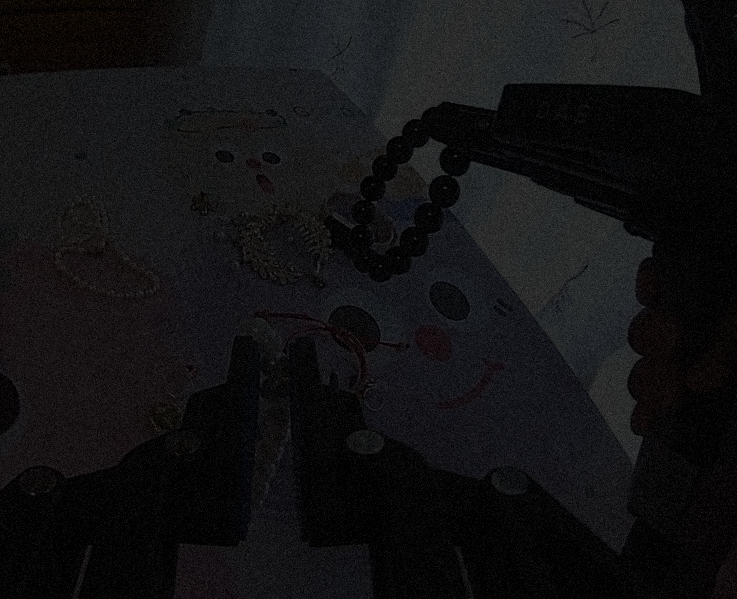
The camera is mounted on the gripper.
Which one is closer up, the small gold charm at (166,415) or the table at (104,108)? The small gold charm.
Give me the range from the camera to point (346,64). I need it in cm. 54.8 cm.
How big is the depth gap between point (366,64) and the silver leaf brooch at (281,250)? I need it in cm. 16.1 cm.
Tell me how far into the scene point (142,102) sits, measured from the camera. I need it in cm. 39.5 cm.
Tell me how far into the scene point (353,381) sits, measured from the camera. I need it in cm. 31.8 cm.
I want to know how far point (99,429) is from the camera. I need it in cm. 22.3 cm.
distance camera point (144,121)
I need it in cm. 38.1 cm.
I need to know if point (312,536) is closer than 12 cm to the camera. Yes.
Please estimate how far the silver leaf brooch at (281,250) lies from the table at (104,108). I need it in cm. 22.7 cm.
